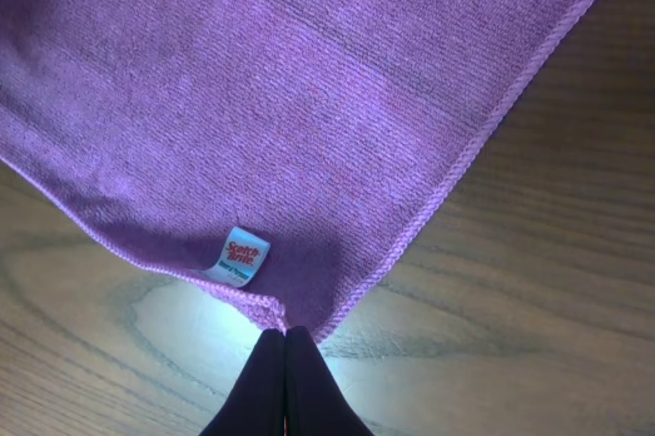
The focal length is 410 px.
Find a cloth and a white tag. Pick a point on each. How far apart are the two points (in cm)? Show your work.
Cloth: pixel (281, 110), depth: about 17.5 cm
White tag: pixel (246, 249), depth: about 18.6 cm
Gap across the image: about 6.3 cm
Depth gap = 18.6 - 17.5 = 1.1 cm
Total distance = sqrt(gap across the image^2 + depth gap^2) = sqrt(6.3^2 + 1.1^2) = 6.4 cm
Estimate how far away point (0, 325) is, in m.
0.26
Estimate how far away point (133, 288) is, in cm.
21.8
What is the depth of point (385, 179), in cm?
16.6
